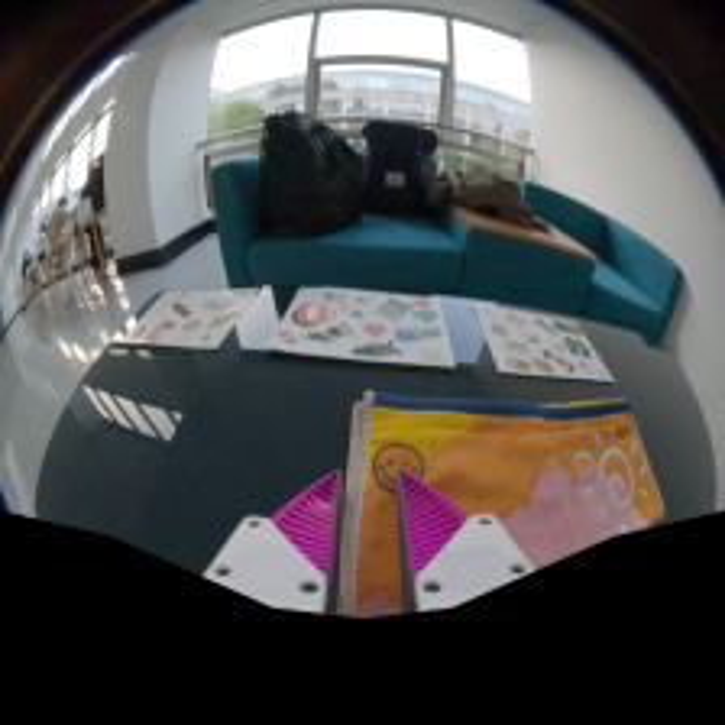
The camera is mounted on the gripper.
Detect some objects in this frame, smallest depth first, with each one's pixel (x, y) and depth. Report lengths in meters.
orange fabric pouch: [561, 480]; 0.180 m
white sticker sheet: [529, 344]; 0.332 m
white sticker sheet: [318, 322]; 0.353 m
white sticker sheet: [179, 318]; 0.362 m
black bag: [309, 179]; 0.612 m
brown bag: [480, 189]; 0.652 m
teal sofa: [441, 254]; 0.680 m
black bag: [399, 179]; 0.898 m

